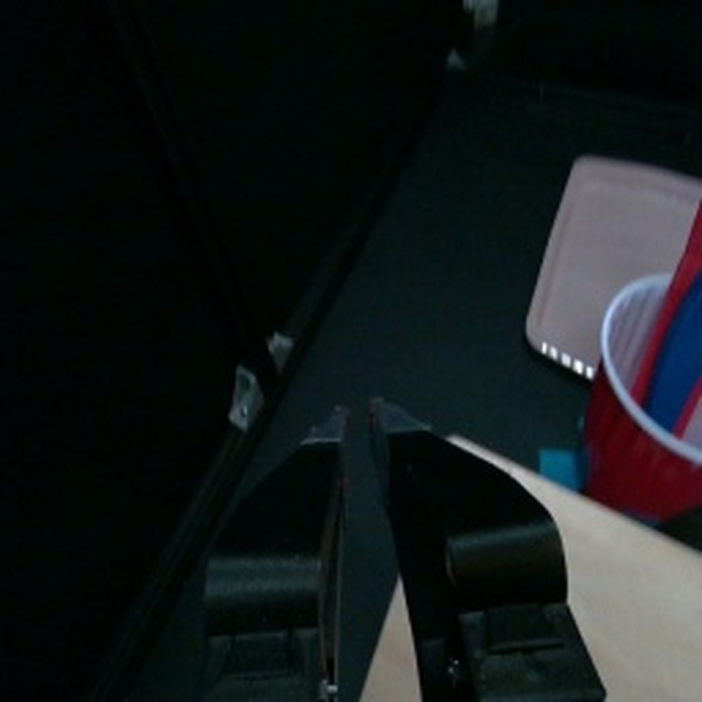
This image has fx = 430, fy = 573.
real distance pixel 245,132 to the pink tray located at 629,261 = 358 mm
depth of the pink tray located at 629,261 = 404 mm
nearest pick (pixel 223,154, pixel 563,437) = Pixel 223,154
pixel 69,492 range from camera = 236 mm
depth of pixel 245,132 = 295 mm
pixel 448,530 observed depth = 74 mm
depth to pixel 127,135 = 219 mm
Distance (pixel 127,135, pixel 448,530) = 224 mm
